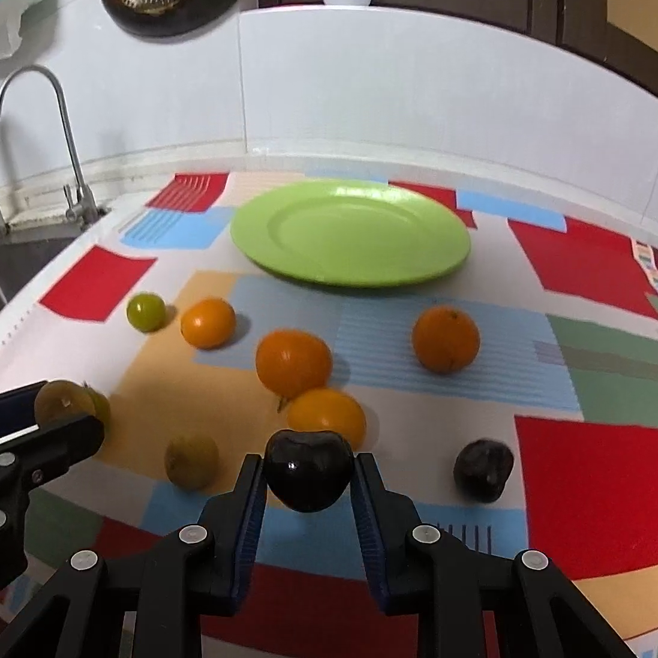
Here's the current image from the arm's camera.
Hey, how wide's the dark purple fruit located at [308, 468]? approx. 2.8 cm
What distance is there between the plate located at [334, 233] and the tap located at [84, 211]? approx. 36.4 cm
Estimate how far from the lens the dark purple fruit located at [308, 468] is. approx. 10.5 cm
